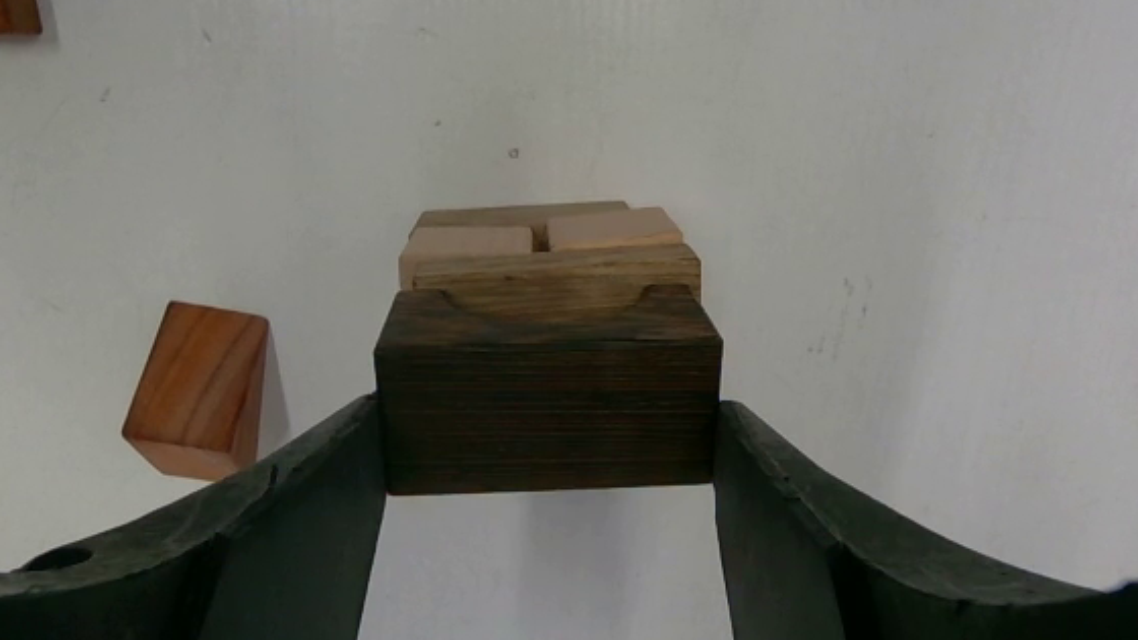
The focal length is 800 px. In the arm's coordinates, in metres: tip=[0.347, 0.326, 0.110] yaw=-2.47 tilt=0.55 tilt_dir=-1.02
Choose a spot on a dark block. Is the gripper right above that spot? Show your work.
Dark block: pixel (545, 397)
Spot straight below the gripper: (550, 416)
Offset right in the image ≈ -0.002 m
Offset up in the image ≈ 0.008 m
Image right, in the arm's axes = (cos(yaw), sin(yaw)) = (cos(-2.47), sin(-2.47)) = (-0.783, -0.622)
Image up, in the arm's axes = (-sin(yaw), cos(yaw)) = (0.622, -0.783)
Move = offset right · image right + offset up · image up = -0.002 · (-0.783, -0.622) + 0.008 · (0.622, -0.783) = (0.007, -0.005) m
Target = tip + move = (0.347, 0.326) + (0.007, -0.005) = (0.354, 0.321) m
Length of the move = √(0.007² + (-0.005)²) = 0.009 m
Lined up (within 0.02 m)? 0.009 < 0.02, so yes
